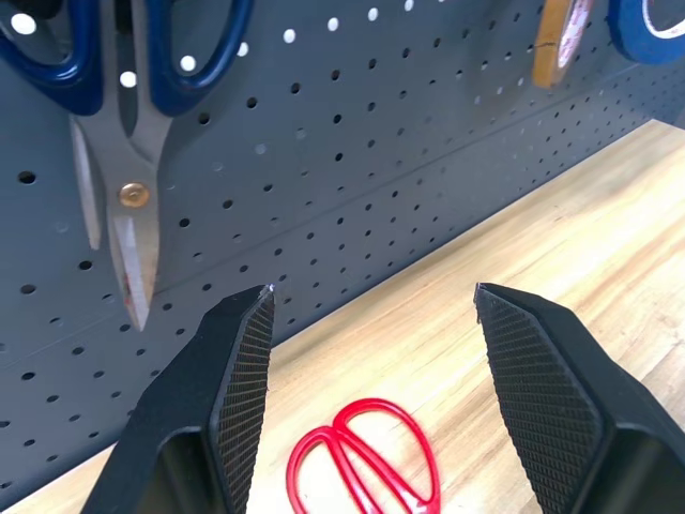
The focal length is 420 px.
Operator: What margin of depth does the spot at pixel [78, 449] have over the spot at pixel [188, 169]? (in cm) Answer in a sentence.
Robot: The depth gap between the spot at pixel [188, 169] and the farther spot at pixel [78, 449] is 7.5cm.
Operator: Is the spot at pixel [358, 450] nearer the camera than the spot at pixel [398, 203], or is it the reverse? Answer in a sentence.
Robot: Looking at the spot at pixel [358, 450] and the spot at pixel [398, 203], what sits nearer the lens is the spot at pixel [358, 450].
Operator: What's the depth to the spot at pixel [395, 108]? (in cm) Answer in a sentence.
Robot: In camera coordinates, the spot at pixel [395, 108] has a depth of 25.6cm.
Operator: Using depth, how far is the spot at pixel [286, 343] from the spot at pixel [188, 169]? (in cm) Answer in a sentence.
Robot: distance from the spot at pixel [286, 343] to the spot at pixel [188, 169] is roughly 16.8cm
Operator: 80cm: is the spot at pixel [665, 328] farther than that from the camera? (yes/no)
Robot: no
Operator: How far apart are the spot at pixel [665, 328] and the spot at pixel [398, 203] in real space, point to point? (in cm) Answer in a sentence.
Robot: The spot at pixel [665, 328] and the spot at pixel [398, 203] sit about 22.7cm from each other.
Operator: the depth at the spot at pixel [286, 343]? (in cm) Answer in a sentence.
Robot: The spot at pixel [286, 343] lies at roughly 32.5cm from the camera.
